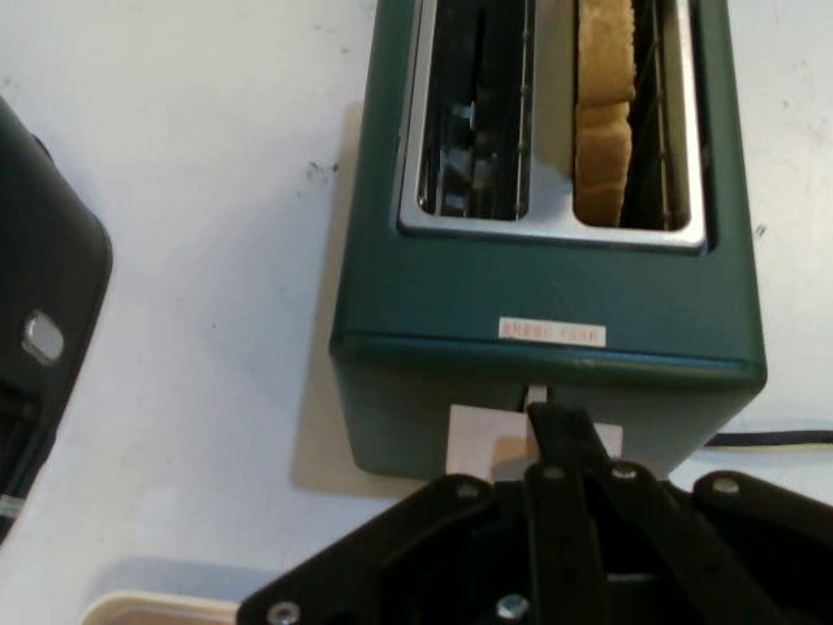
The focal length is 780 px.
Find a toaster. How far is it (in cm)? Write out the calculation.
Position in the image: (482, 293)
Opposite edges: (348, 238), (751, 238)
Apparent size = 751 − 348 = 403 px
True size ≈ 12.1 cm
Depth = focal length × true size / apparent size = 780 × 12.1 / 403 = 23.4 cm
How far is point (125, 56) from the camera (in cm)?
46.3
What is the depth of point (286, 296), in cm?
39.8
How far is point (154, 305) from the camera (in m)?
0.397
